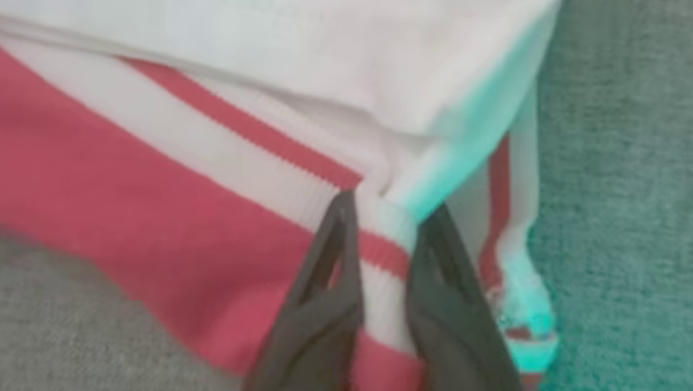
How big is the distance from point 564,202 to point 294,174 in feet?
0.137

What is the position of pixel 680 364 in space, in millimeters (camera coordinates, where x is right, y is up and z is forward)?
(50, -25, 93)

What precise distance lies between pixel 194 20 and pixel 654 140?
73mm

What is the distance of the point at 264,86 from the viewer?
97mm

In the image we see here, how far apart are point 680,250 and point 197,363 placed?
8.0cm

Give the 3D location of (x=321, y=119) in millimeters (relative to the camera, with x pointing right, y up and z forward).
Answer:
(-4, 12, 97)

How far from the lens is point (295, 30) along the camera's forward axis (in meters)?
0.094

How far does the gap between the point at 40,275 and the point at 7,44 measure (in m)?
0.041

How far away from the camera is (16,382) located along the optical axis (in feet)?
0.390

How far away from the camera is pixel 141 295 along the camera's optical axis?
4.14 inches

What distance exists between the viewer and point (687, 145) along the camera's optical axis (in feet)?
0.306

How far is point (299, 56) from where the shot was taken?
94mm

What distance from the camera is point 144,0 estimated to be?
9.9cm

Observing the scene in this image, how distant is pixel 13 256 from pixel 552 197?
0.312 feet

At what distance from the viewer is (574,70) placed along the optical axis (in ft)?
0.318

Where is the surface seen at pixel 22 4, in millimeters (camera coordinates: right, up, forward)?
(-52, 31, 102)

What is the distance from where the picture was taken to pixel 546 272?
0.098 m
